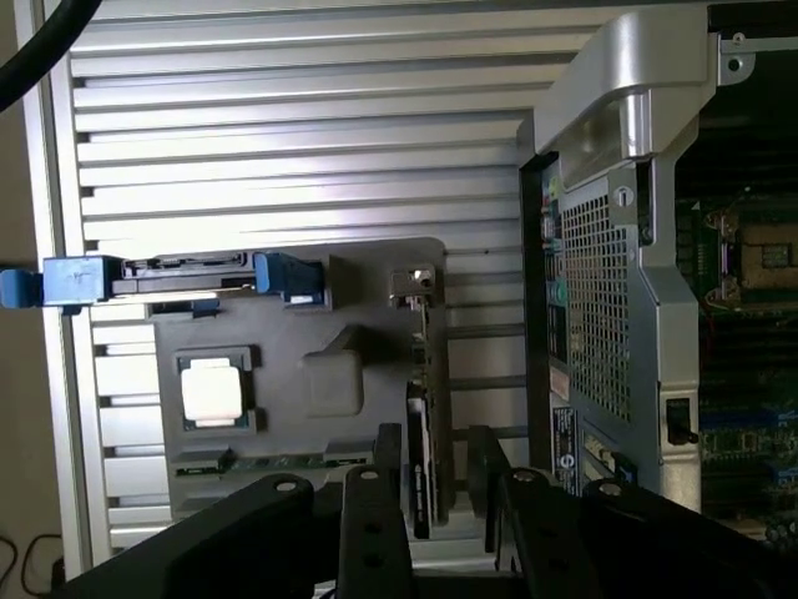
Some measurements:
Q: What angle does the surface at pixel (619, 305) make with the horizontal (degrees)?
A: 88
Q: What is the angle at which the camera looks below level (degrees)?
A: 88
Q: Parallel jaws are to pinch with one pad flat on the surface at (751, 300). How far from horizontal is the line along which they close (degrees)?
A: 89
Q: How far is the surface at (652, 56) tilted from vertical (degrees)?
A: 82
